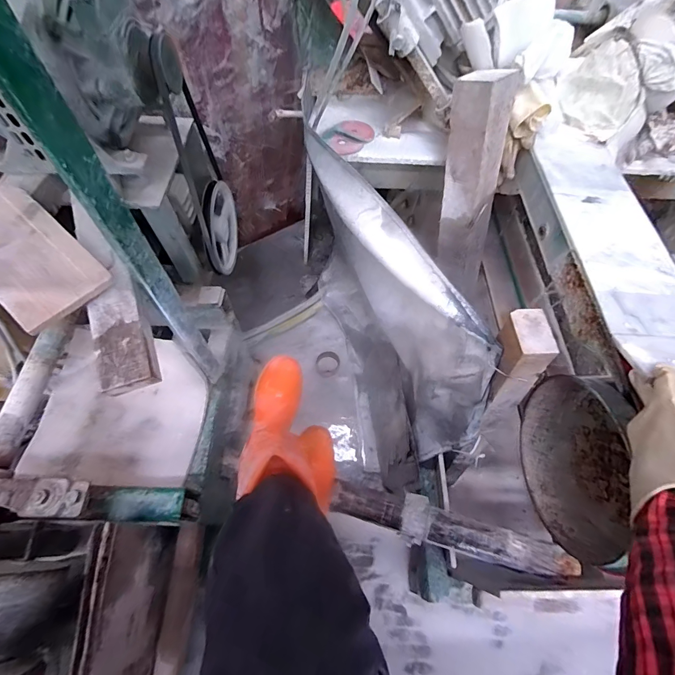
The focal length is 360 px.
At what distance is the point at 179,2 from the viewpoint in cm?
74.2

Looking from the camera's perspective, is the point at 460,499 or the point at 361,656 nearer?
the point at 361,656

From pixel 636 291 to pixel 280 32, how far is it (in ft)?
3.332

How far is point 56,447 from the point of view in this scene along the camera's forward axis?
28.73 inches

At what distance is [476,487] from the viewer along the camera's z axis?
113.3 cm

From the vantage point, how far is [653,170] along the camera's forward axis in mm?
771

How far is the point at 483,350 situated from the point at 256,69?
3.114 feet

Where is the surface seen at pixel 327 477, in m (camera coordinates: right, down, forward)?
(-0.021, 0.298, 0.776)

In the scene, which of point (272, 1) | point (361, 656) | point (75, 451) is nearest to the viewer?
point (361, 656)

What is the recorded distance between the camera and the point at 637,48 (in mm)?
634

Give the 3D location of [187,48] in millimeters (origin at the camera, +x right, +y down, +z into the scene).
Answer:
(-356, -684, 816)

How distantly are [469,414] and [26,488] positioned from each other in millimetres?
700

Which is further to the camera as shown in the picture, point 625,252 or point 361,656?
point 625,252

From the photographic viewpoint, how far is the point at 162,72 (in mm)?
523

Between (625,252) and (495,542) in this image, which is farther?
(495,542)

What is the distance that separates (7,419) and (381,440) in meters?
0.878

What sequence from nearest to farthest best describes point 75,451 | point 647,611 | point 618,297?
1. point 647,611
2. point 618,297
3. point 75,451

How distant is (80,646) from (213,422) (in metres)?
0.395

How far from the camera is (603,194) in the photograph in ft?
2.014

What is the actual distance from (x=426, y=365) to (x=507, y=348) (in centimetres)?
28.7

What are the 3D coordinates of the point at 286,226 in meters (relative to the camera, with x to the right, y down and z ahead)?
(-0.233, -0.509, 1.601)

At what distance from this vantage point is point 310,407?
1.293 m

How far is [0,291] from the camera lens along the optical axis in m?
0.476
